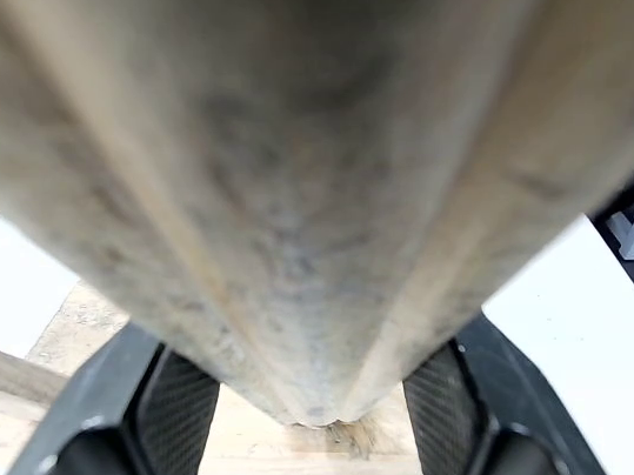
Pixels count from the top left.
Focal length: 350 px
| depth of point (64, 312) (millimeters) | 258 |
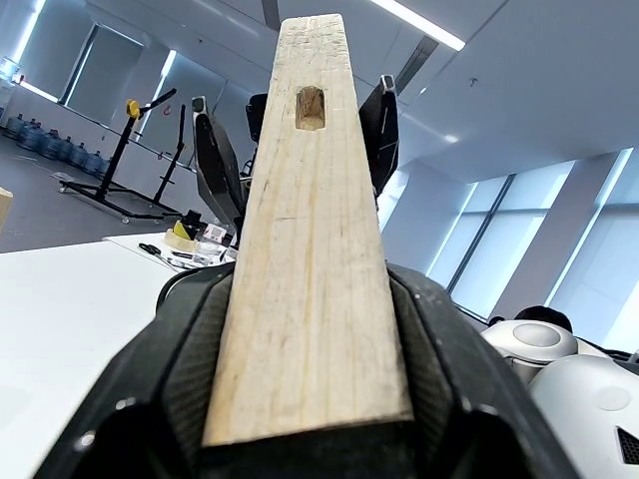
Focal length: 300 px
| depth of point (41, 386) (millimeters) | 349 |
